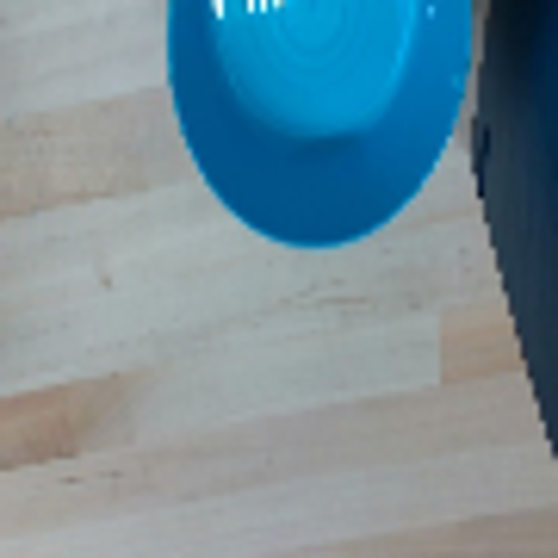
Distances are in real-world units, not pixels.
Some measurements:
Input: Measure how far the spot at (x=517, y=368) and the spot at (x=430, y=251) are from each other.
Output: 7.0 cm
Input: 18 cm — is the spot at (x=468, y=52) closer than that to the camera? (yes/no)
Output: No
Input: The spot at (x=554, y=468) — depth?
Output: 41.6 cm
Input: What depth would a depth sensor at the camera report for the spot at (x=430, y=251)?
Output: 36.5 cm
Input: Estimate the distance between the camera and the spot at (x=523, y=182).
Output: 26.8 cm
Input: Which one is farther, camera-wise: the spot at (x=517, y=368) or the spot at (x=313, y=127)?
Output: The spot at (x=517, y=368)
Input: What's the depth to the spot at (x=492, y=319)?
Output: 37.9 cm
